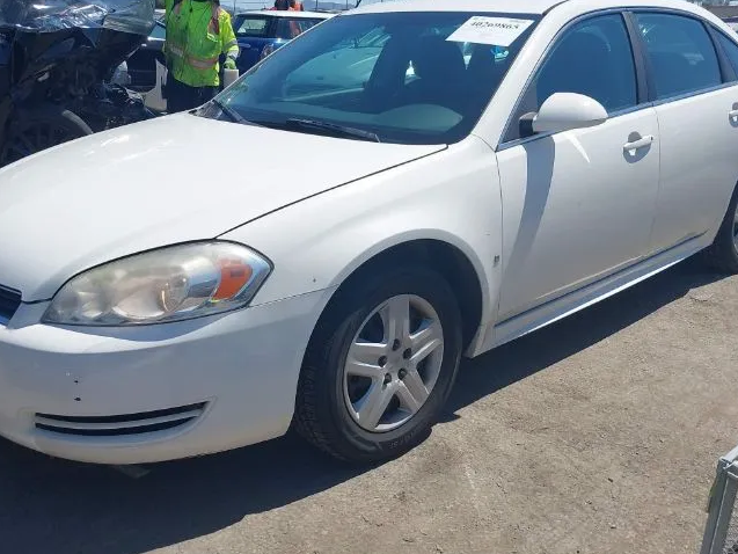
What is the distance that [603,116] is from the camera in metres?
3.26

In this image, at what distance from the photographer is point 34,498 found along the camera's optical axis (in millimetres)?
2792

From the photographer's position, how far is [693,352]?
13.4 ft

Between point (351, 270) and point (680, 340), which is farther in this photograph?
point (680, 340)

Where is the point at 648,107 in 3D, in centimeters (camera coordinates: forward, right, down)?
(396, 130, -79)

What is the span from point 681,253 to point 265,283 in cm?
274

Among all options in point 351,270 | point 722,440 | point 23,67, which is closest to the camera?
point 351,270

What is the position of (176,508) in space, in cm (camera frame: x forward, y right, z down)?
(278, -63, 75)

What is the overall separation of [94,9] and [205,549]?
189 inches

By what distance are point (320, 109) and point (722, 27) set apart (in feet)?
8.72

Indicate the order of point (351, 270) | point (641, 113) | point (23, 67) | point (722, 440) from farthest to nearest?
1. point (23, 67)
2. point (641, 113)
3. point (722, 440)
4. point (351, 270)

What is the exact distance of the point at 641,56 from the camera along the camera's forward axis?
4.03 m

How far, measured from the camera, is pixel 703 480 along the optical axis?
3.03 m

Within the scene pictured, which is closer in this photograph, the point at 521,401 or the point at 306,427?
the point at 306,427

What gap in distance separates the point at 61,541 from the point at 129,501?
0.86 ft

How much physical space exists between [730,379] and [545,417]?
39.1 inches

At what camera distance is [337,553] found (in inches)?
102

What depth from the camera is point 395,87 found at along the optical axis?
356cm

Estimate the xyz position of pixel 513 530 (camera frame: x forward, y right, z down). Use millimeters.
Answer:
(2729, 459, 802)

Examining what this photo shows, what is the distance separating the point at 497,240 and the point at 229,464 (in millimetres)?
1270

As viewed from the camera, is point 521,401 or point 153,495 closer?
point 153,495

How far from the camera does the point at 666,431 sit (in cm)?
335

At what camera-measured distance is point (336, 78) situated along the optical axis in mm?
3845
